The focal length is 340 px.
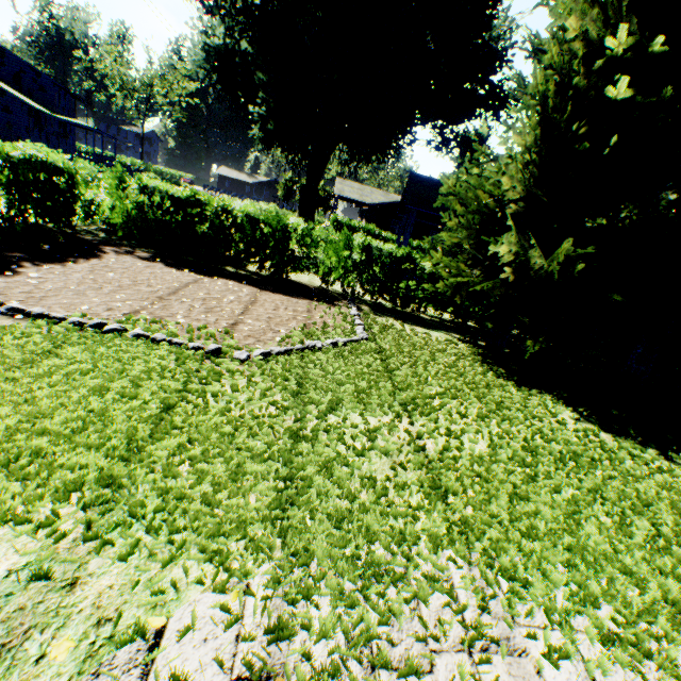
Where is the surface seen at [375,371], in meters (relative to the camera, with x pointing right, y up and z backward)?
(0.56, -0.50, -5.46)

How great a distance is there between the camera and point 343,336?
6.59 meters

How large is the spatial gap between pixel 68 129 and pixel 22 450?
2478 inches

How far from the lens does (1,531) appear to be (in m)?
1.99

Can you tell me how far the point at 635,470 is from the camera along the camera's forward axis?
4637mm

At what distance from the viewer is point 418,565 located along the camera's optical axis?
2428mm

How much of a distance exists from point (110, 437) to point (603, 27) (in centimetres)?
1001

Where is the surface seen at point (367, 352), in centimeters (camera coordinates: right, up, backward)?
(49, -22, -620)

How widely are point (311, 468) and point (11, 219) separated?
26.7 ft

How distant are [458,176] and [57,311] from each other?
28.4ft

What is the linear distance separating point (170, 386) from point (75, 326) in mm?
1863

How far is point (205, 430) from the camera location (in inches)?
124

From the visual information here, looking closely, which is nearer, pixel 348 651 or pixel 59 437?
pixel 348 651

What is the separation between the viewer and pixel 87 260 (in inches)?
283

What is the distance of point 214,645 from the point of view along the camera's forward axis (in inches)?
68.8

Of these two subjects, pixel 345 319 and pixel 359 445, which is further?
pixel 345 319

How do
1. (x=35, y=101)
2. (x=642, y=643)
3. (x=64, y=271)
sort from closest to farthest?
(x=642, y=643) → (x=64, y=271) → (x=35, y=101)

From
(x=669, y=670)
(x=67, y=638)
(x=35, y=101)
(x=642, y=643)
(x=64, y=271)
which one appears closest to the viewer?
(x=67, y=638)

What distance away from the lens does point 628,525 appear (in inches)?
137

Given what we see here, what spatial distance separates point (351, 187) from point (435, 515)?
44734mm

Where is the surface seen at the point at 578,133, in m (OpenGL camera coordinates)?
(4.30, 3.74, -6.15)

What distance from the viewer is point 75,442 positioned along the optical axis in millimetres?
2629

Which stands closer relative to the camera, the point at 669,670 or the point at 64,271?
the point at 669,670
